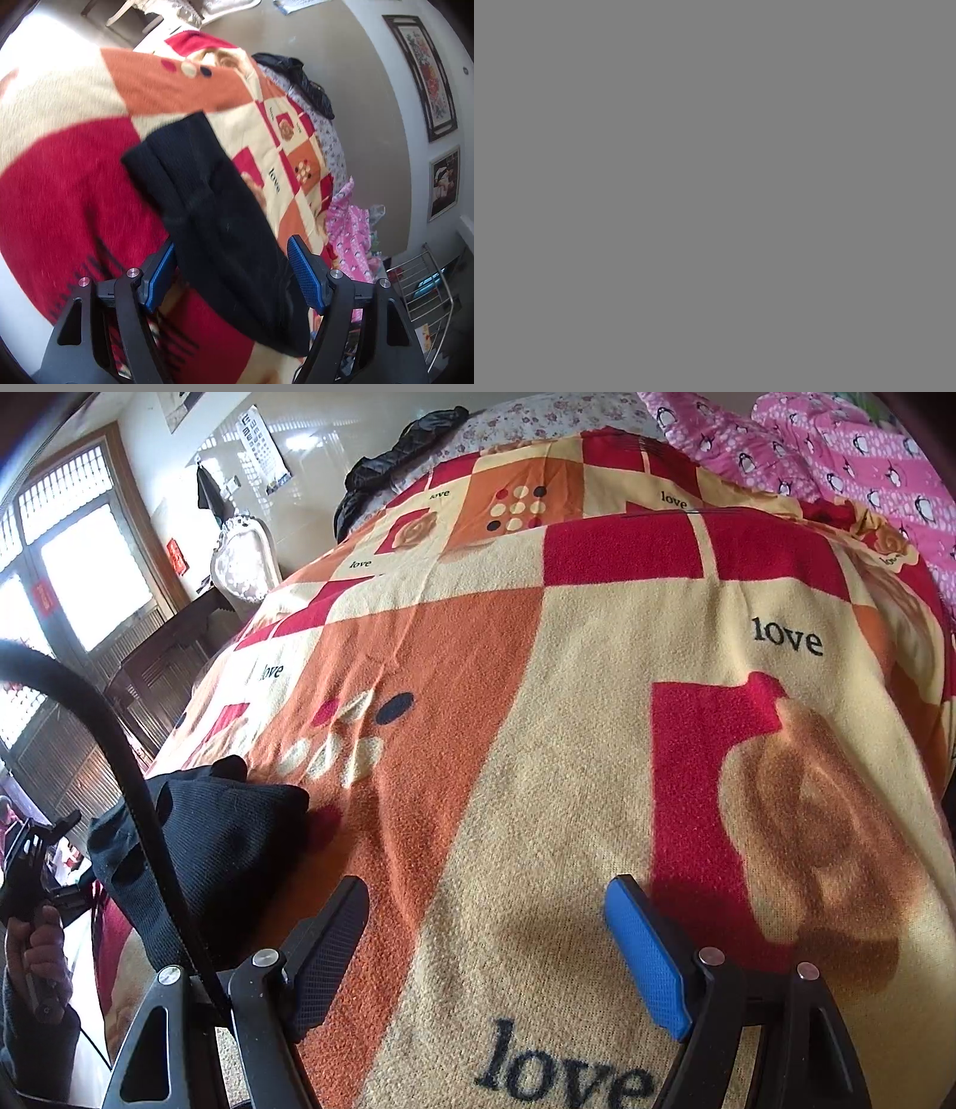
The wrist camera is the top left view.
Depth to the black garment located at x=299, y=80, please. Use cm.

87.8 cm

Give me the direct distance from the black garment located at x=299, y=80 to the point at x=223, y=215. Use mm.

1067 mm

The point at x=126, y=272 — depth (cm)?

7.0 cm

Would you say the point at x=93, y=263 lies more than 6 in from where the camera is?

no

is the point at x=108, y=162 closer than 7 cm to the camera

no

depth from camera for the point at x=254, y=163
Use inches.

13.9 in

